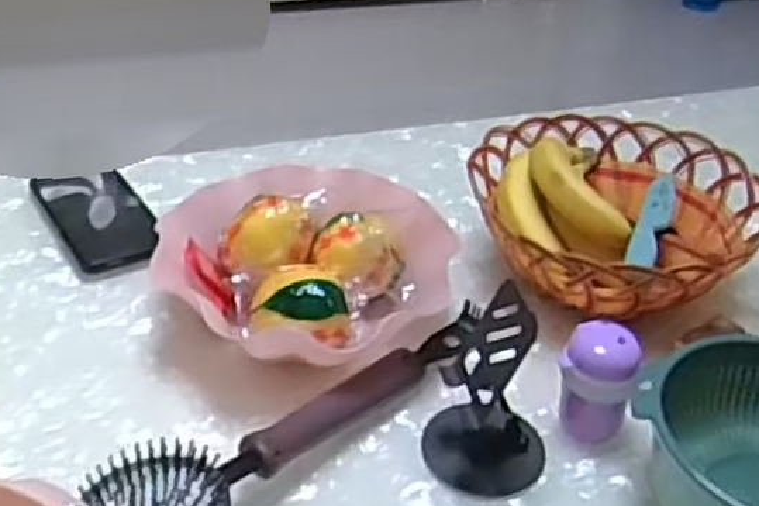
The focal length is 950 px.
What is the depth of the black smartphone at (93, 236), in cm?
83.5
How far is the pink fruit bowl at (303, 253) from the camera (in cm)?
73.8
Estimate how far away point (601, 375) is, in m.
0.619
